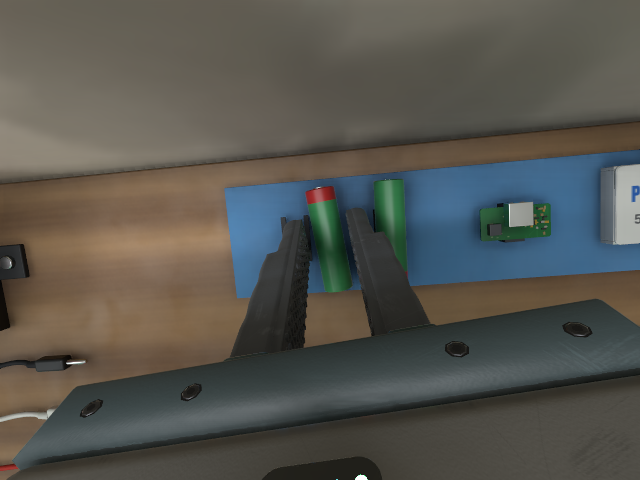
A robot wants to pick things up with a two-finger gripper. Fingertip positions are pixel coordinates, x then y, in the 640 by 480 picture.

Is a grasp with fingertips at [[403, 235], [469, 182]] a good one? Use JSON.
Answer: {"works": false, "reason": "misses"}

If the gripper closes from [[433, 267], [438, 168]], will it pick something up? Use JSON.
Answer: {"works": false, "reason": "misses"}

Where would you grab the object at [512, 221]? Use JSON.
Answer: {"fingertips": [[508, 258], [510, 183]]}

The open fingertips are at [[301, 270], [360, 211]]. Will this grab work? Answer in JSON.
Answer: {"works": true}

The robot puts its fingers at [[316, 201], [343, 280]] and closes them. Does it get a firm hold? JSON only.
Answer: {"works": false, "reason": "too_narrow"}

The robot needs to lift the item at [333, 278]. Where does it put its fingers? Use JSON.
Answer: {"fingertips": [[298, 244], [360, 232]]}

